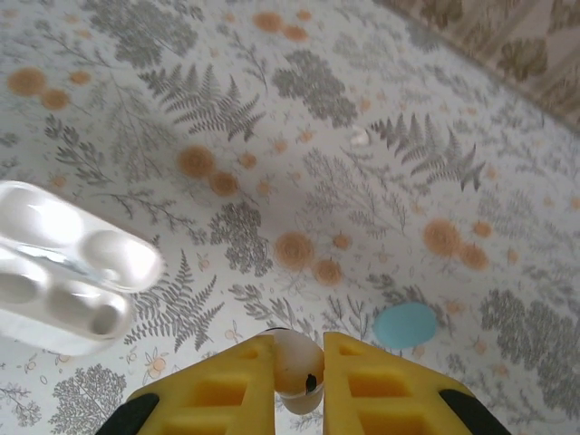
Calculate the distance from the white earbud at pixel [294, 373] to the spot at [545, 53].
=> 59.1 cm.
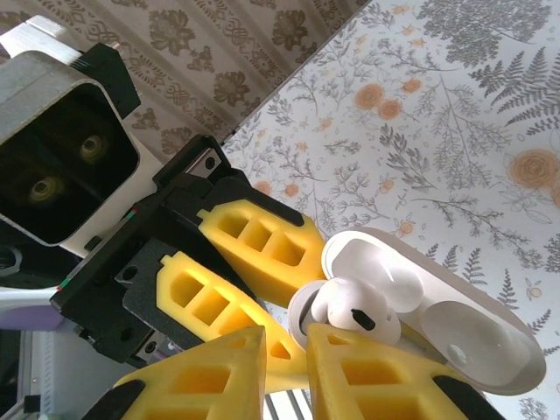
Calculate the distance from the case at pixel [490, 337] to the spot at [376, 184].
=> 33.7 cm.
